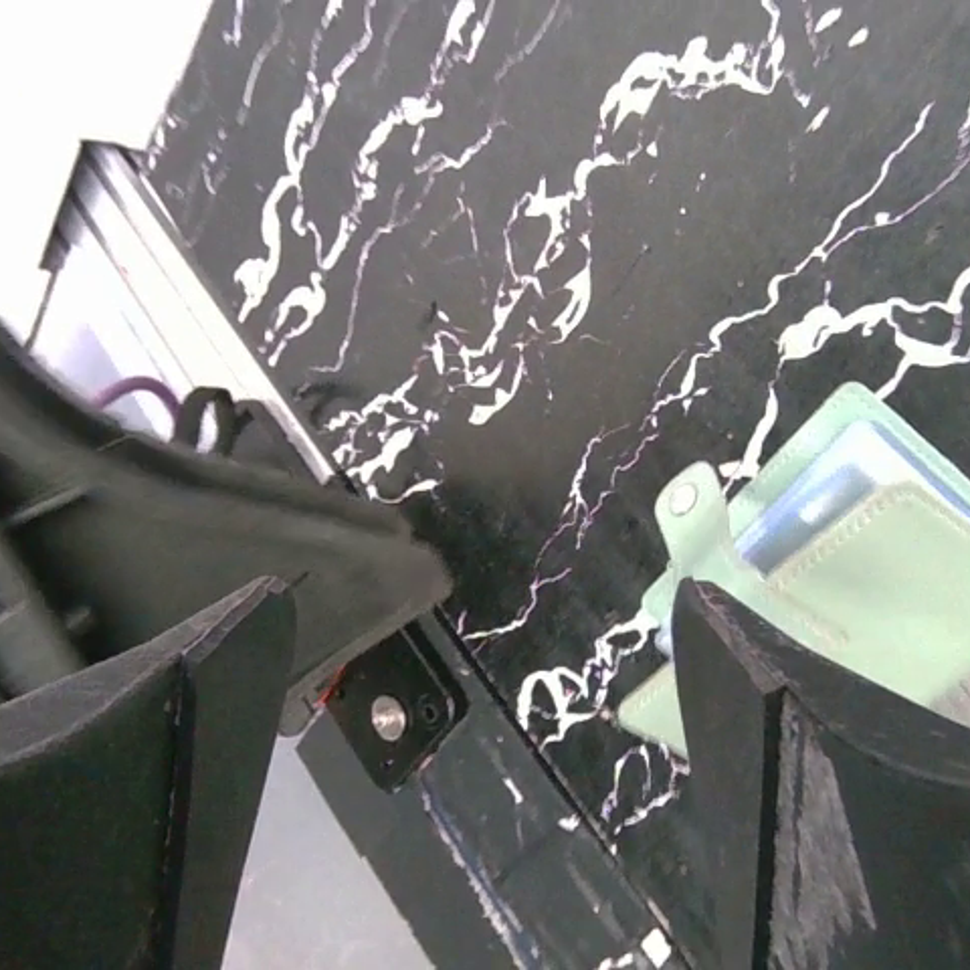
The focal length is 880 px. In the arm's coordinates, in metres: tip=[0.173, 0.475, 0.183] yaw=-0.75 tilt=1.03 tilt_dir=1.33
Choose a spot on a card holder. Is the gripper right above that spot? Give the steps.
Card holder: pixel (906, 595)
Where the gripper would land: (813, 537)
Gap right in the image ≈ 0.033 m
Gap up in the image ≈ -0.013 m
Image right, in the arm's axes = (cos(yaw), sin(yaw)) = (cos(-0.75), sin(-0.75)) = (0.732, -0.682)
Image up, in the arm's axes = (-sin(yaw), cos(yaw)) = (0.682, 0.732)
Move = gap right × image right + gap up × image up = 0.033 × (0.732, -0.682) + (-0.013) × (0.682, 0.732) = (0.015, -0.032) m
New position = tip + move = (0.173, 0.475) + (0.015, -0.032) = (0.188, 0.443) m
Distance to move = √(0.015² + (-0.032)²) = 0.035 m
Lined up (within 0.02 m)? 0.035 ≥ 0.02, so no
